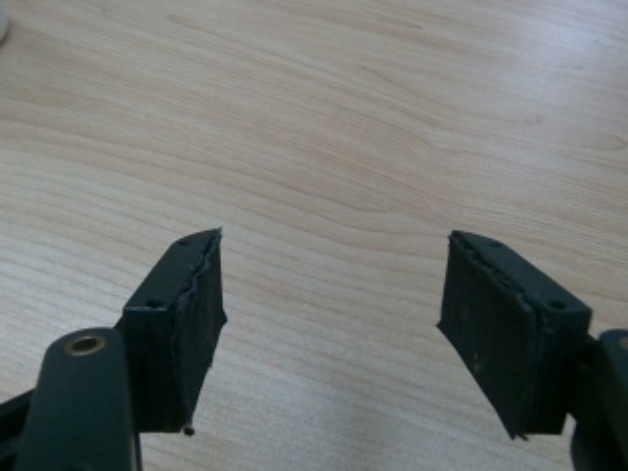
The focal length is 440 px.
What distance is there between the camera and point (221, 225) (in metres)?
0.17

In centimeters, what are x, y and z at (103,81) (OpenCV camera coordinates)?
(-10.3, -7.6, 20.9)

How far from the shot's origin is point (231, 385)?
5.27 inches

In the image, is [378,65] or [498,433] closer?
[498,433]

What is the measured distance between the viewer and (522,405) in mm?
74

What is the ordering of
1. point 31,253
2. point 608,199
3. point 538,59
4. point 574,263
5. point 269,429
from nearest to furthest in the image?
point 269,429 → point 31,253 → point 574,263 → point 608,199 → point 538,59

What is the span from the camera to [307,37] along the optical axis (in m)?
0.25

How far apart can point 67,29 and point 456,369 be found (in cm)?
25.4

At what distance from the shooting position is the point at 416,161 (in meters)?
0.20

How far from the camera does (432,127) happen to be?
21.6 centimetres

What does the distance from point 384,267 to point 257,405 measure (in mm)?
68

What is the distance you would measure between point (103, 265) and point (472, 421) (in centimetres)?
13.3

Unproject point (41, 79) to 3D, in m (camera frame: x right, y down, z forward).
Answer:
(-0.133, -0.076, 0.205)

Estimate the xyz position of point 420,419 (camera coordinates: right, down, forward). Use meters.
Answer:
(0.032, 0.057, 0.135)

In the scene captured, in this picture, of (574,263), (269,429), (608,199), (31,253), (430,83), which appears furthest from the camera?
(430,83)

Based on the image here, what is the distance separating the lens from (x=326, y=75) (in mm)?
231

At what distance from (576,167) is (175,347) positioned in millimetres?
209

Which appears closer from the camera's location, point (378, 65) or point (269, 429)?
point (269, 429)

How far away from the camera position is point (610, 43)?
11.12 inches

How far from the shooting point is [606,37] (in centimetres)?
28.6

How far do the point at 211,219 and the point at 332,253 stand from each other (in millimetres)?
49

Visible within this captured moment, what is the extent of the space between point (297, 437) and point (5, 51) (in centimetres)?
23.3

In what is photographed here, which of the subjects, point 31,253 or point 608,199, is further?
point 608,199
